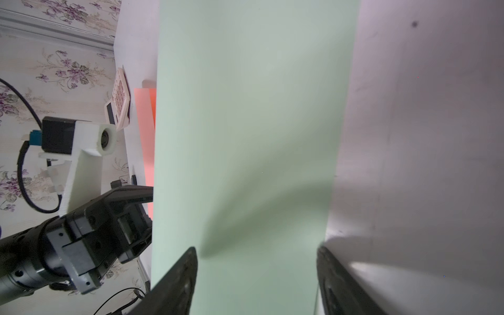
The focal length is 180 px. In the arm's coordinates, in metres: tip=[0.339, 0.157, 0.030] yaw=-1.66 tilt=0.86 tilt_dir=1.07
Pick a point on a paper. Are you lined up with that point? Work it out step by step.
Paper: at (254, 61)
Spot straight below the gripper: (288, 234)
Gap right in the picture ≈ -0.001 m
Gap up in the picture ≈ 0.092 m
Picture right, in the arm's axes = (cos(yaw), sin(yaw)) = (cos(-1.66), sin(-1.66)) = (-0.089, -0.996)
Picture up, in the arm's axes = (-sin(yaw), cos(yaw)) = (0.996, -0.089)
Move = gap right · picture right + gap up · picture up = -0.001 · (-0.089, -0.996) + 0.092 · (0.996, -0.089) = (0.092, -0.007) m
Goal = tip + move = (0.339, 0.157) + (0.092, -0.007) = (0.431, 0.150) m
Distance to move = √(0.092² + (-0.007)²) = 0.092 m
Lined up (within 0.02 m)? 0.092 ≥ 0.02, so no
